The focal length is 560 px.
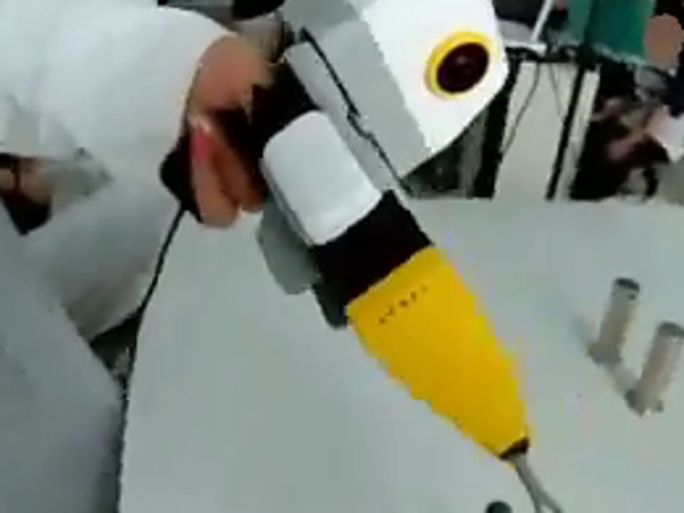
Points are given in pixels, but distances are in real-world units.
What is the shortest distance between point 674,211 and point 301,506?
0.655m

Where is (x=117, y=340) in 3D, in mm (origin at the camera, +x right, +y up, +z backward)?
(-458, -148, -1045)

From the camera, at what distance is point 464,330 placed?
11.8 centimetres

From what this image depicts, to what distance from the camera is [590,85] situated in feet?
6.738

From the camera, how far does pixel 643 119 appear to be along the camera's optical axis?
206.5 centimetres

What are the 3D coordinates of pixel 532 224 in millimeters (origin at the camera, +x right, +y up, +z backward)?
(206, 37, -582)

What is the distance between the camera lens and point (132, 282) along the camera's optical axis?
0.983m

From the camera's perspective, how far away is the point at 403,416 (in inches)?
12.68

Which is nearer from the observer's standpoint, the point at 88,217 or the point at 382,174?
the point at 382,174

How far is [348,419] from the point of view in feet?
1.052

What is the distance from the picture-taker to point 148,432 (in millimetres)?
311

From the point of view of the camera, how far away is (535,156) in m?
2.102

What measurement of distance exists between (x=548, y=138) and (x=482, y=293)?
1.822m

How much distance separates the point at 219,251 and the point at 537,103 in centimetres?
183.7

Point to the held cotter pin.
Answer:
(532, 488)

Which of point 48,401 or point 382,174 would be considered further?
point 48,401

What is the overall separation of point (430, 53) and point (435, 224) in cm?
39.6

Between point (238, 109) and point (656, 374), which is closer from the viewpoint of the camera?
point (238, 109)
